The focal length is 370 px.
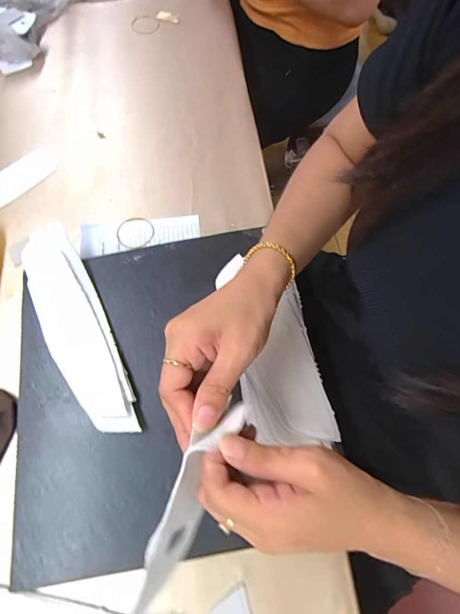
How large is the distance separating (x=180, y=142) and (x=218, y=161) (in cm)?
6.3

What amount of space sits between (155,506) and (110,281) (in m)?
0.224

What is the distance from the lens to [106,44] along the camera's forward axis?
56.8 cm

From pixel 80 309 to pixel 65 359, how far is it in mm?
53

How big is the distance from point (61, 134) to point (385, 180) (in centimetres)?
46.7

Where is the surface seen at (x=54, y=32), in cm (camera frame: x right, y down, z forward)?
(-30.0, -46.8, 57.0)

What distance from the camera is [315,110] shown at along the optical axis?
0.745 metres

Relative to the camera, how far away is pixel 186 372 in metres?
0.251

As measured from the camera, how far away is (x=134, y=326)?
1.312ft

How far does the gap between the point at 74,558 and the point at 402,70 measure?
0.460 meters

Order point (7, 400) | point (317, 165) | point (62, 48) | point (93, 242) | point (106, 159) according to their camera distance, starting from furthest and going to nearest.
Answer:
point (62, 48), point (106, 159), point (93, 242), point (7, 400), point (317, 165)

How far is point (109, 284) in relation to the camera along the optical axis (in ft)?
1.347

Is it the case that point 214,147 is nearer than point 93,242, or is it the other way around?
point 93,242

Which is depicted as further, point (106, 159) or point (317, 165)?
point (106, 159)

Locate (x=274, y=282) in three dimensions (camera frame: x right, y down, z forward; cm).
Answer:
(3.3, -2.0, 28.7)

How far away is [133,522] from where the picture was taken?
0.349 m

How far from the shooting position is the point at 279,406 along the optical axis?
35.7 centimetres

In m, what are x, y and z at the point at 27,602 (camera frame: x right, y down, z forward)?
(-0.175, 0.251, 0.340)

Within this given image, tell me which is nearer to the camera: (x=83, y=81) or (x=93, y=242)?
(x=93, y=242)

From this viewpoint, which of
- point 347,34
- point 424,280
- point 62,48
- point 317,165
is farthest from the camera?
point 347,34

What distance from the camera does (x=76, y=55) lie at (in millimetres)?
553

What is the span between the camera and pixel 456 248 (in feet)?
0.719

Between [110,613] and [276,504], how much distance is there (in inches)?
8.79
